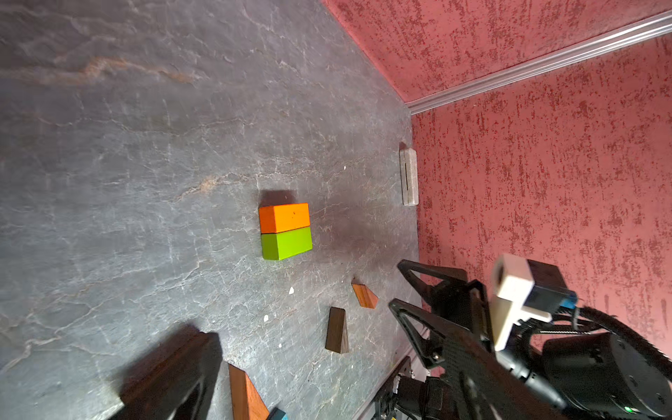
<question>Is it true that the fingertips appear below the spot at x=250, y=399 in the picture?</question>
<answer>No.</answer>
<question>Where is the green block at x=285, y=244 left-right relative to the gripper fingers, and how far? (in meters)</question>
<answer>Left 0.057 m.</answer>
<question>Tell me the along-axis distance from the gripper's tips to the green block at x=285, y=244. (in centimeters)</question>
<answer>About 17.4 cm.</answer>
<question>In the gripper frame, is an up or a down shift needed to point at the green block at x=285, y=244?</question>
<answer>Down.</answer>
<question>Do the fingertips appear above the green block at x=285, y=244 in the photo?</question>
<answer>No.</answer>
